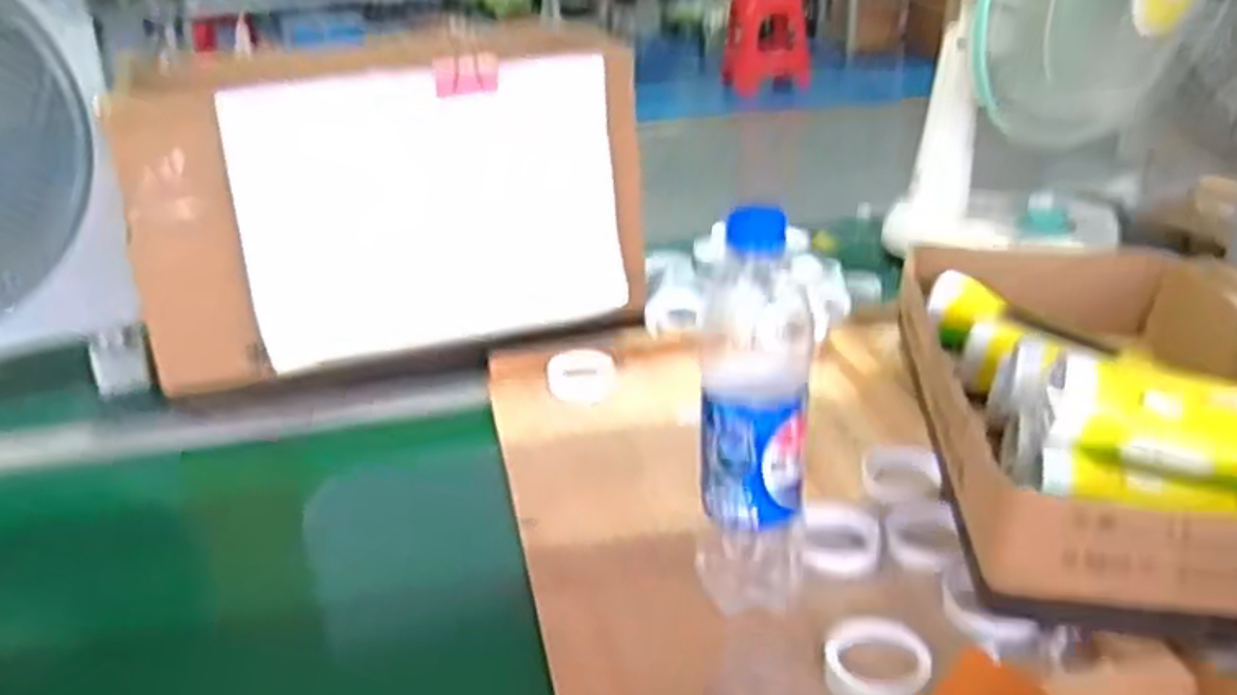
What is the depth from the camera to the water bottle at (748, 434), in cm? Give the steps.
Edge pixels: (761, 204), (753, 607)
Physical size across the line of sight ≈ 22.2 cm
Size in pixels = √((761 - 753)² + (607 - 204)²) = 403 px
Focal length ≈ 1050 px
Distance from the camera = focal length · physical size / size in pixels = 1050 · 22.2 / 403 = 57.8 cm
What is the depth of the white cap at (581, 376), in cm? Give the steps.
Edge pixels: (546, 375), (616, 375)
Physical size across the line of sight ≈ 5.8 cm
Size in pixels = 616 - 546 = 70 px
Distance from the camera = focal length · physical size / size in pixels = 1050 · 5.8 / 70 = 87.0 cm
